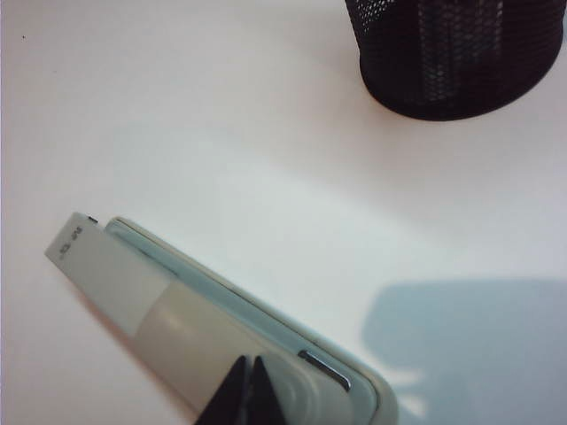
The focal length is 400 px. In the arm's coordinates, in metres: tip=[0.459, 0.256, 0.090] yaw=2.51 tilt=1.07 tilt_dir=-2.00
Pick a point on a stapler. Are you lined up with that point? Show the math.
Stapler: pixel (213, 328)
Going straight down, the gripper lands at: (271, 373)
Error right in the image ≈ -0.017 m
Error up in the image ≈ 0.012 m
Image right, in the arm's axes = (cos(yaw), sin(yaw)) = (cos(2.51), sin(2.51)) = (-0.807, 0.590)
Image up, in the arm's axes = (-sin(yaw), cos(yaw)) = (-0.590, -0.807)
Move = error right · image right + error up · image up = -0.017 · (-0.807, 0.590) + 0.012 · (-0.590, -0.807) = (0.007, -0.020) m
Goal = tip + move = (0.459, 0.256) + (0.007, -0.020) = (0.466, 0.236) m
Distance to move = √(0.007² + (-0.020)²) = 0.021 m
Lined up (within 0.02 m)? 0.021 ≥ 0.02, so no
